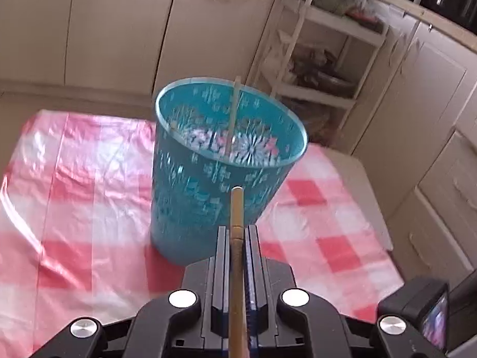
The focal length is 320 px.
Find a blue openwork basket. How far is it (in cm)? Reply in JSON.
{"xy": [195, 177], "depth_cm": 23.3}
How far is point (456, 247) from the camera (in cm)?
69.3
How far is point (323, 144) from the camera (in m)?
1.30
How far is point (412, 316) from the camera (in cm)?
14.1
